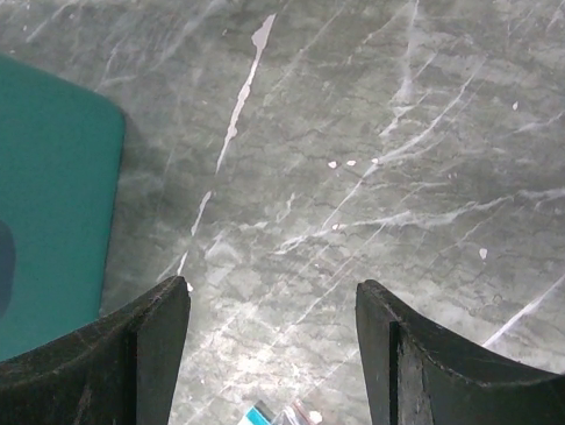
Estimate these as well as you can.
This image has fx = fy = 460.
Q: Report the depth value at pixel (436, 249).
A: Estimated at 23.9 centimetres.
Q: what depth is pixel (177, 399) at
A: That's 29.2 centimetres.
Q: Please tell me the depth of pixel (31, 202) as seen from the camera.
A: About 24.6 centimetres.
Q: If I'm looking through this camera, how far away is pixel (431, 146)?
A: Pixel (431, 146) sits about 24.2 centimetres away.
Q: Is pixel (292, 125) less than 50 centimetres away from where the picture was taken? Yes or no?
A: Yes
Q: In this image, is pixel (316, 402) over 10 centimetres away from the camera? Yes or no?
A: Yes
